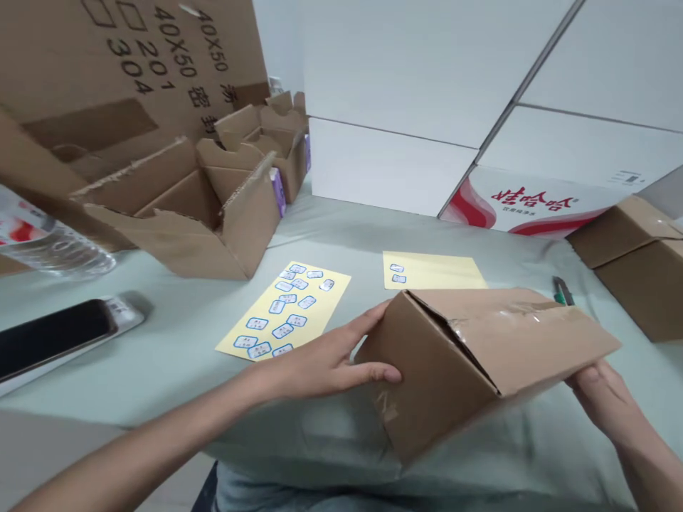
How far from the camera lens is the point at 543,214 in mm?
489

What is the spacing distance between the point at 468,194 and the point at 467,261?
0.21 metres

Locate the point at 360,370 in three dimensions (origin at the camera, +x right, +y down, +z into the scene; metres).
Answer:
(0.016, 0.127, 0.187)

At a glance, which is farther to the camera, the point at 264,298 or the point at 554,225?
the point at 554,225

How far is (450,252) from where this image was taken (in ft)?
1.60

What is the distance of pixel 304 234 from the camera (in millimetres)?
499

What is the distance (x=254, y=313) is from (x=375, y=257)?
0.818 ft

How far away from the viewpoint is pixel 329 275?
1.362 ft

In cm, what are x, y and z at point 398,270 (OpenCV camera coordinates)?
(11.5, 3.7, 43.4)

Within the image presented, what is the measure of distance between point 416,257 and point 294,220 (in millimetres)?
299

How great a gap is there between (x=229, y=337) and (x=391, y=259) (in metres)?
0.32

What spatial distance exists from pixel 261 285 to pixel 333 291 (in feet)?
0.40

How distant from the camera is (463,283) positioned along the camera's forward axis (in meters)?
0.42

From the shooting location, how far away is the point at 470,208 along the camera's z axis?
53.1cm

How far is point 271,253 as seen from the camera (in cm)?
45.1

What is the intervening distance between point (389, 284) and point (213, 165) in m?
0.41

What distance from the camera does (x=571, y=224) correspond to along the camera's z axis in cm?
50.5

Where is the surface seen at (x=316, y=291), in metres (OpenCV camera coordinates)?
(-0.041, 0.080, 0.390)

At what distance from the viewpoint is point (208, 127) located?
0.48m

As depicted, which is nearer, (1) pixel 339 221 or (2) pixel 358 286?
(2) pixel 358 286
